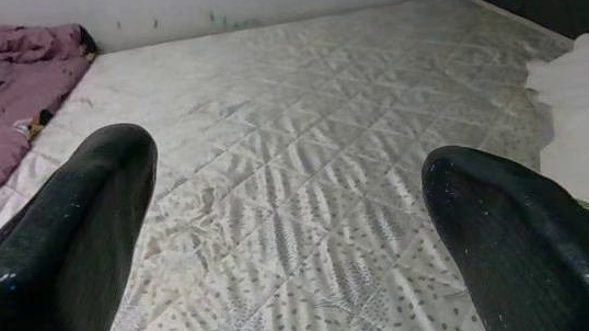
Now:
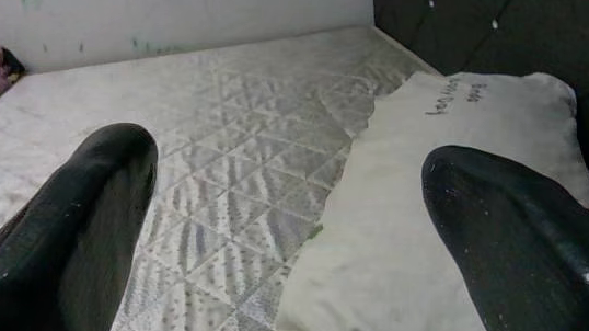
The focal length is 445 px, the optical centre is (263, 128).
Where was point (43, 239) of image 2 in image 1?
on the gripper
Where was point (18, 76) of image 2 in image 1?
[94, 55]
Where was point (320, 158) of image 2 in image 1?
[478, 130]
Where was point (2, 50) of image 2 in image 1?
[79, 28]
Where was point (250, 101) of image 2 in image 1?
[365, 73]
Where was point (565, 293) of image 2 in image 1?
on the gripper
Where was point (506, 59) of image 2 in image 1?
out of view
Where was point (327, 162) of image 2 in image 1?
[490, 134]
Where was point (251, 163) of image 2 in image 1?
[403, 138]
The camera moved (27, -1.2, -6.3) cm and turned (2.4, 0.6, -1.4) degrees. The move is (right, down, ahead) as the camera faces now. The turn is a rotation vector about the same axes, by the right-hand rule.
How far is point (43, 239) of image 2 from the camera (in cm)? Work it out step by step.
Same point in image 1: it moves with the camera, so can't triangulate
Depth by eye ≈ 6.2 cm
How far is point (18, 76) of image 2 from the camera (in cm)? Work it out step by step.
Same point in image 1: (94, 55)
Lens distortion: small
Corrected for the turn = (94, 55) rotated by (-2.4, -0.6, 1.4) degrees = (91, 70)
Shift in x = 91 − 18 = 73 px
Pixels from centre = 91 − 263 = -172 px
Depth = (focal length × move right − pixels from centre × move ahead) / shift = (445 × 27 − (-172) × (-6.3)) / 73 = (12015 − 1083.6) / 73 = 10931.4 / 73 = 149.7 cm
